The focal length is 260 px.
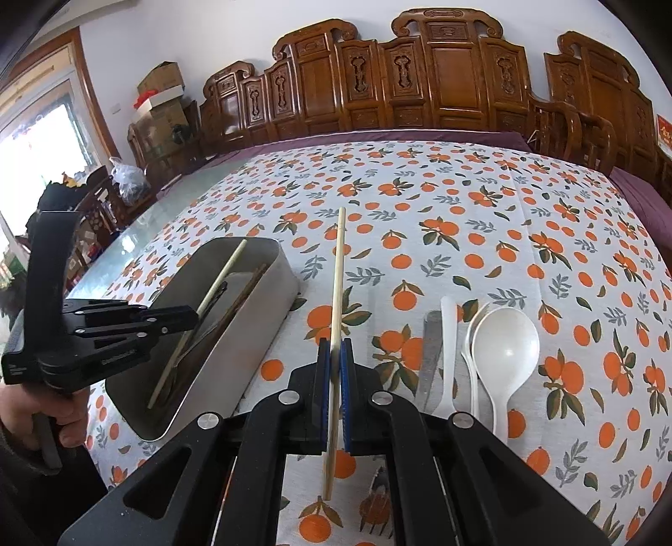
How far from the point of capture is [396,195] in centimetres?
35.6

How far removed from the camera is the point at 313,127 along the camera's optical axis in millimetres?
1235

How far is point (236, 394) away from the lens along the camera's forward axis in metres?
0.181

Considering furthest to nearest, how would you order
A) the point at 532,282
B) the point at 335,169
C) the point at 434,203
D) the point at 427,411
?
the point at 335,169 → the point at 434,203 → the point at 532,282 → the point at 427,411

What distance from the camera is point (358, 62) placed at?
92.5 cm

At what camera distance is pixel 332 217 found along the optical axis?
1.135 feet

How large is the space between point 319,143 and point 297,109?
0.380 metres

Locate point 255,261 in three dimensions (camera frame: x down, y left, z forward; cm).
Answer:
(-2.5, 8.7, 27.8)

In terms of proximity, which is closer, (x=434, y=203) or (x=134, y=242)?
(x=434, y=203)

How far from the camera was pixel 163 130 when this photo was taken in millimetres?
1364

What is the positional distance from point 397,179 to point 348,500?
0.421 metres

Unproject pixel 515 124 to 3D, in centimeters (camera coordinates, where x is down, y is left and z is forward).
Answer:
(-69.2, -78.6, 75.6)

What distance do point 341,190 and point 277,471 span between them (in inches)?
15.92

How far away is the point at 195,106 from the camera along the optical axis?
4.881 feet

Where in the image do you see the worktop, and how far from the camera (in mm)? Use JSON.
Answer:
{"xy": [483, 210], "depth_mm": 289}

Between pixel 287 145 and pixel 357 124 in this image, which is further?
pixel 287 145

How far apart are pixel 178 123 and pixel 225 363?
211.8 cm

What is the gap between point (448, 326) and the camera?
0.186m
